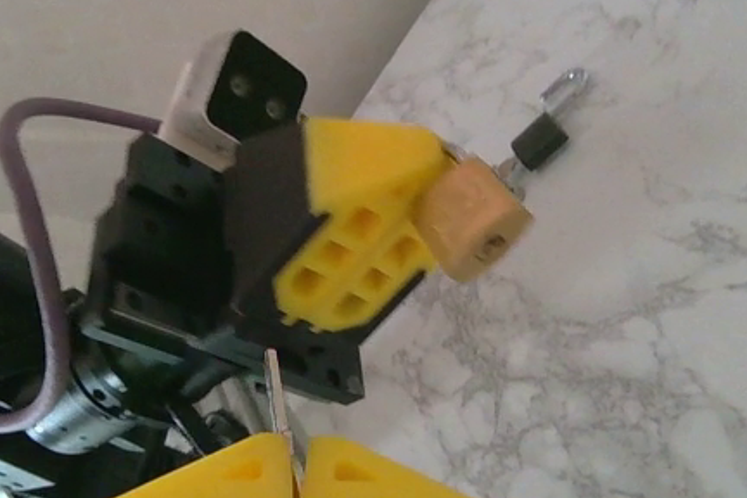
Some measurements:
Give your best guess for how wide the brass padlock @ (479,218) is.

Roughly 2.4cm.

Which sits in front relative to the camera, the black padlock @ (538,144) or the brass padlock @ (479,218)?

The brass padlock.

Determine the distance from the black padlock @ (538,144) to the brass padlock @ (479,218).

Roughly 25.0cm.

